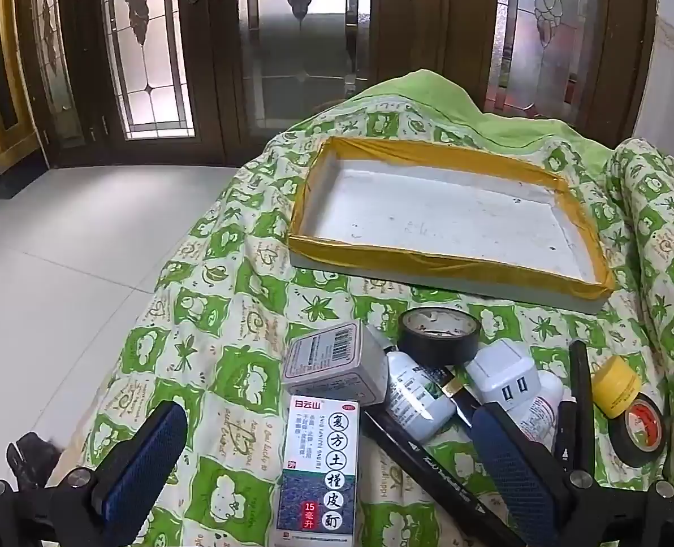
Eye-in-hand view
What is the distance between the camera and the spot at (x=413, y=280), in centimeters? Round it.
27 centimeters

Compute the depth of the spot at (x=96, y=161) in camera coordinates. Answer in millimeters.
1697 millimeters

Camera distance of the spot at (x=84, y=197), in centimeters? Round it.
141 centimeters

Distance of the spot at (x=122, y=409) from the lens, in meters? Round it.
0.18 meters

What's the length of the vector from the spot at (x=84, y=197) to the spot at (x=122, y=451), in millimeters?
1875 millimeters

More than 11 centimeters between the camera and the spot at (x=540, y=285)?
yes

